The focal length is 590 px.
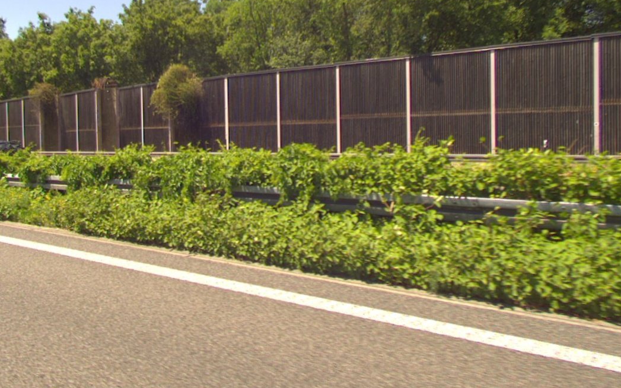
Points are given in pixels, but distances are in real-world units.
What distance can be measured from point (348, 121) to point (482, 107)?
6.89m

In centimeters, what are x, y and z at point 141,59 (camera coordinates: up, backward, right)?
(897, -3901, -1160)

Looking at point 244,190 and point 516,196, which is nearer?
point 516,196

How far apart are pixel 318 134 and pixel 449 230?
999 inches

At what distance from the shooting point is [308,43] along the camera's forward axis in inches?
1463

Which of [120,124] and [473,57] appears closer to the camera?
[473,57]

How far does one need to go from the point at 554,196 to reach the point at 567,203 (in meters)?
0.23

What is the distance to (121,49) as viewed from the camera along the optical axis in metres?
40.7

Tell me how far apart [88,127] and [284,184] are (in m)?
38.9

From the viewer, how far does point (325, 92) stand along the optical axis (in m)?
32.0

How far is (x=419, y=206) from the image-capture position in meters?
7.40

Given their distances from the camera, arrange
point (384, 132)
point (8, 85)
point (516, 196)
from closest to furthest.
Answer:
point (516, 196)
point (384, 132)
point (8, 85)

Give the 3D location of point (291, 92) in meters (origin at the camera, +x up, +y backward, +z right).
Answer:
(5.56, -33.25, -1.09)

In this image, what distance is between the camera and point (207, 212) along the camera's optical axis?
328 inches

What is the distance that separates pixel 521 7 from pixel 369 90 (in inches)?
596

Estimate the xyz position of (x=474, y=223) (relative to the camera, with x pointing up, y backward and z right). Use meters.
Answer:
(-0.33, -7.36, 1.91)

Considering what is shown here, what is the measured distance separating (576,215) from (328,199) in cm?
302

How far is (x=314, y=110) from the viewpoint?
32.5 m

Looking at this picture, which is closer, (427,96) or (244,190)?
(244,190)

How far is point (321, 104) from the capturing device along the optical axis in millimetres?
32198

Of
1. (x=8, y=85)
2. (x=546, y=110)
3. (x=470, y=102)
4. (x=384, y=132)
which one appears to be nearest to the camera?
(x=546, y=110)

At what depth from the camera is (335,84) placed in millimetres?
31563

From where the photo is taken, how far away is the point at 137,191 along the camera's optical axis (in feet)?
34.6
